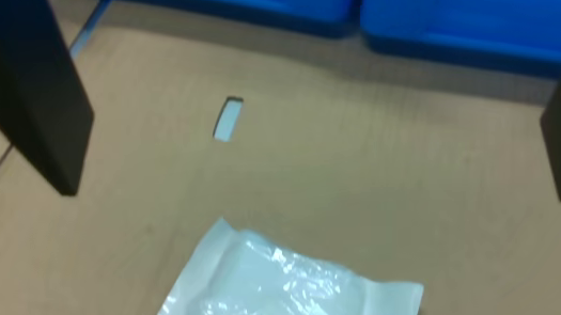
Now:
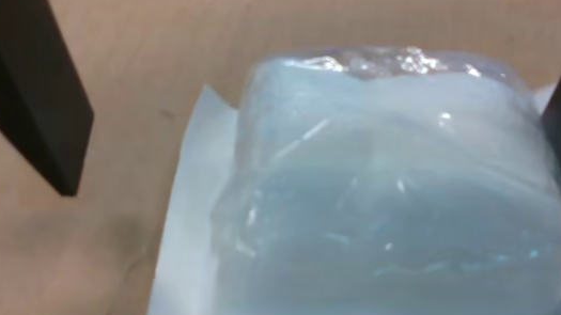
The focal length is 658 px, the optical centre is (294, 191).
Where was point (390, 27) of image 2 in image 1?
[288, 181]
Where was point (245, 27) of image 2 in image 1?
[201, 170]
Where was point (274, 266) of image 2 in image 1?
out of view
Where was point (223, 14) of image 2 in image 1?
[188, 159]
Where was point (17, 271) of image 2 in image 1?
out of view
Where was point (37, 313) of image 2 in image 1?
out of view
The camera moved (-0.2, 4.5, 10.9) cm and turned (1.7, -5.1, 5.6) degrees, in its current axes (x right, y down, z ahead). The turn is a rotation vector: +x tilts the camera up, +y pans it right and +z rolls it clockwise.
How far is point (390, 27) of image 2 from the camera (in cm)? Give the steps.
Same point in image 1: (288, 181)
Lens distortion: small
Without the rotation = (288, 181) rotated by (-1.7, 5.1, -5.6) degrees = (347, 198)
Disparity in y = 198 - 27 = 171 px
Pixels from centre = 198 - 191 = 7 px
Depth = (focal length · move down - pixels from centre · move ahead) / disparity = (658 · 4.5 - 7 · 10.9) / 171 = (2961 - 76.3) / 171 = 2884.7 / 171 = 16.9 cm
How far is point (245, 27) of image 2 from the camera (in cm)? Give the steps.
Same point in image 1: (201, 170)
Lens distortion: small
Without the rotation = (201, 170) rotated by (-1.7, 5.1, -5.6) degrees = (259, 196)
Disparity in y = 196 - 27 = 169 px
Pixels from centre = 196 - 191 = 5 px
Depth = (focal length · move down - pixels from centre · move ahead) / disparity = (658 · 4.5 - 5 · 10.9) / 169 = (2961 - 54.5) / 169 = 2906.5 / 169 = 17.2 cm
